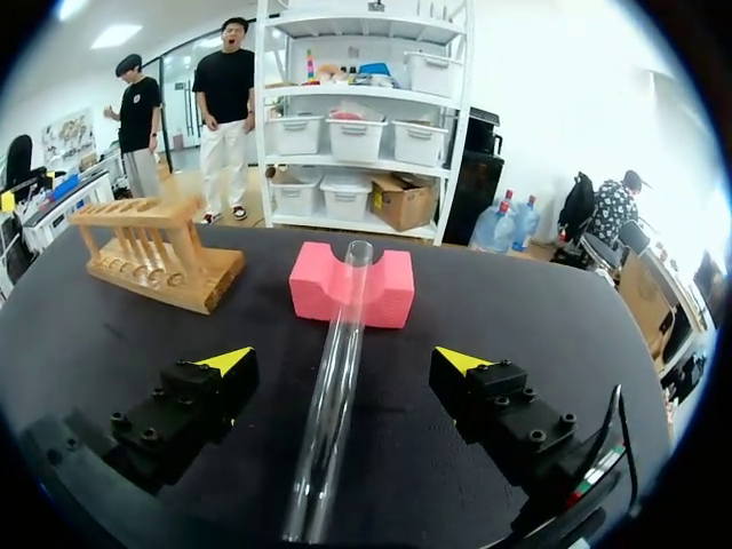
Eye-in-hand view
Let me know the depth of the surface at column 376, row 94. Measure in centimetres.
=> 101.2 cm
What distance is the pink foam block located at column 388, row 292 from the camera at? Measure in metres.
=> 0.148 m
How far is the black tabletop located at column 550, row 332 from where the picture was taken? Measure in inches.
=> 6.4 in
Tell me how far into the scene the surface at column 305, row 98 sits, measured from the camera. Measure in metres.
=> 1.415 m
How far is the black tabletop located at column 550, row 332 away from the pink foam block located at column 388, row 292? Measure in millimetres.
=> 170 mm
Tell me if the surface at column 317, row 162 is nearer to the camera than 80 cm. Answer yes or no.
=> no
